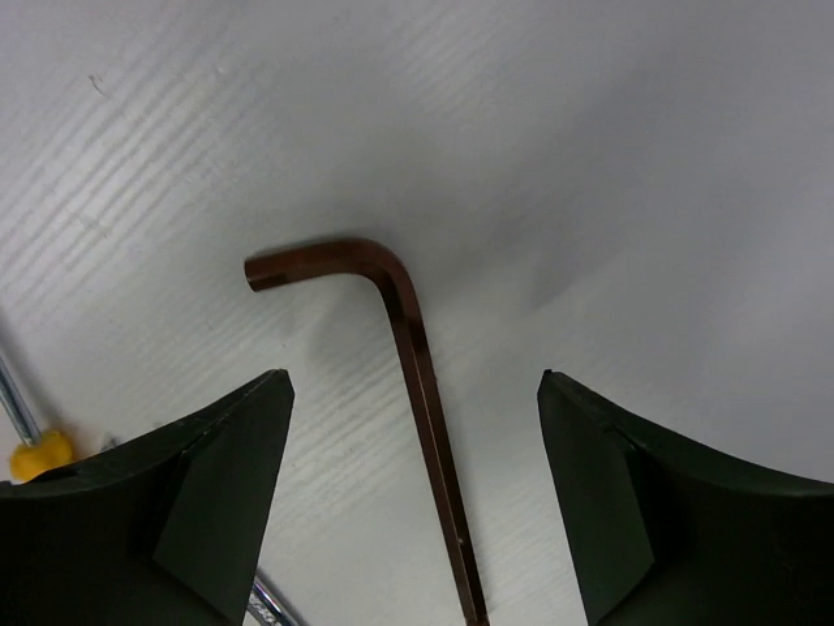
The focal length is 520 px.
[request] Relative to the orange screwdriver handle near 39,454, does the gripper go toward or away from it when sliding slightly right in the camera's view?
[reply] Away from
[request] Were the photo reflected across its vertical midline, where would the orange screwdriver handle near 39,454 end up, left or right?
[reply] Right
